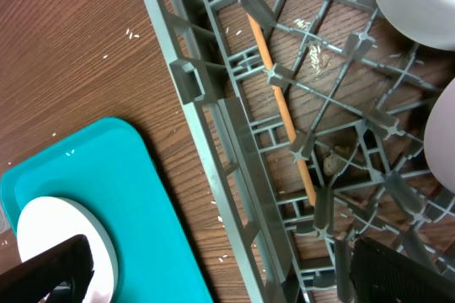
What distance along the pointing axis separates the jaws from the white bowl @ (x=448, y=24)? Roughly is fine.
roughly 0.09 m
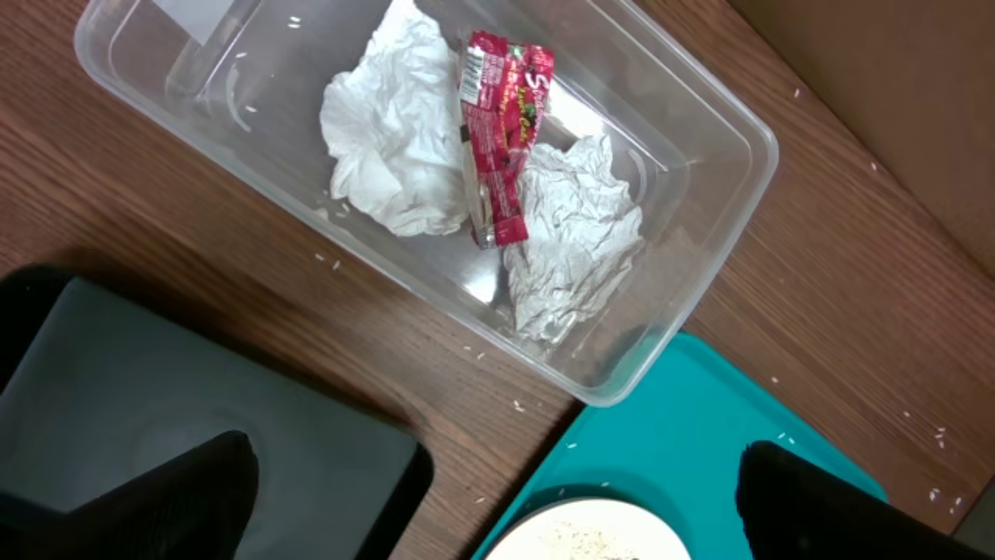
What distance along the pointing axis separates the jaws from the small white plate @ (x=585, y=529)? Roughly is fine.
roughly 0.20 m
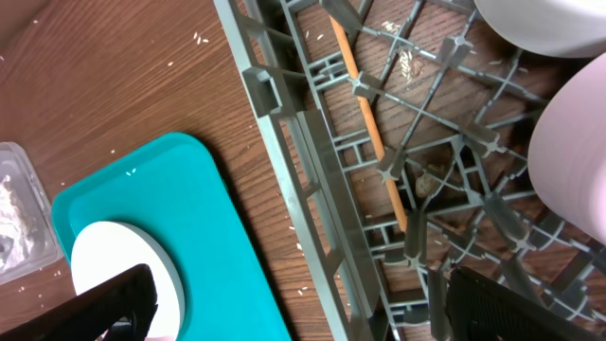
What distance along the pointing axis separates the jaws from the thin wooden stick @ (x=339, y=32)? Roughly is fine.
roughly 0.18 m
